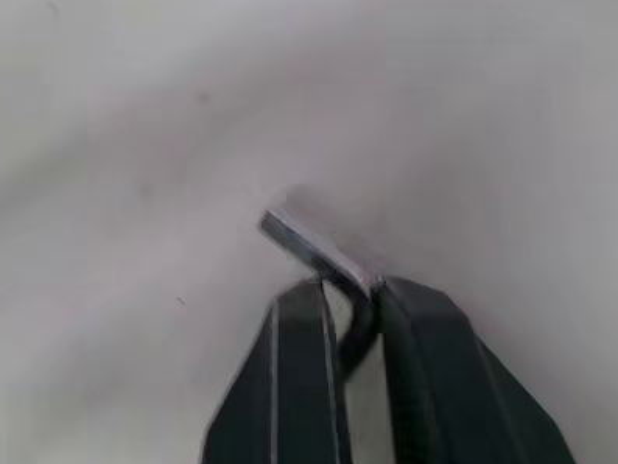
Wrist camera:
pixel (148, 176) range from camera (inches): 4.6
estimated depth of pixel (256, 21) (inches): 5.1
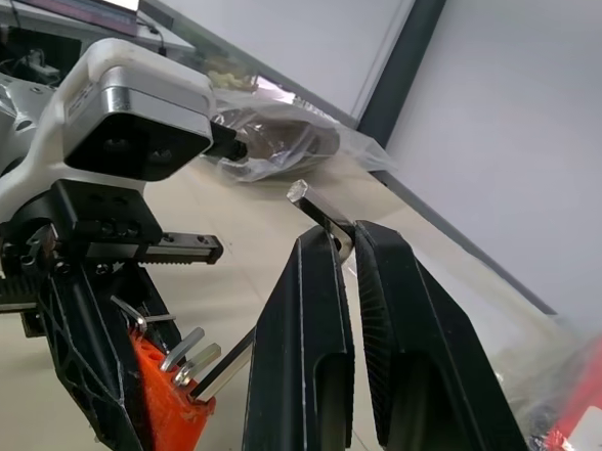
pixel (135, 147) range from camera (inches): 5.4
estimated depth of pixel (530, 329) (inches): 18.6
